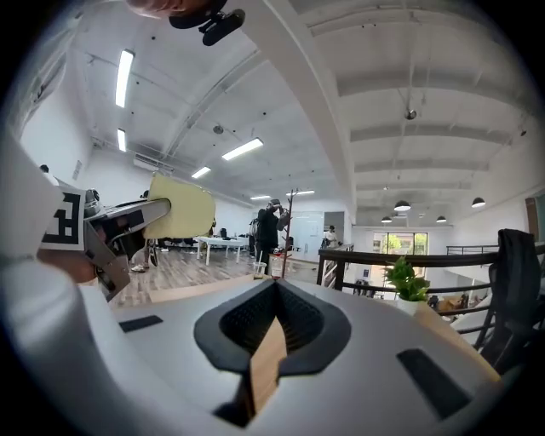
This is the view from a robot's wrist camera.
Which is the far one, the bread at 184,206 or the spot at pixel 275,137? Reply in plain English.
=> Of the two, the bread at 184,206 and the spot at pixel 275,137, the farther is the spot at pixel 275,137.
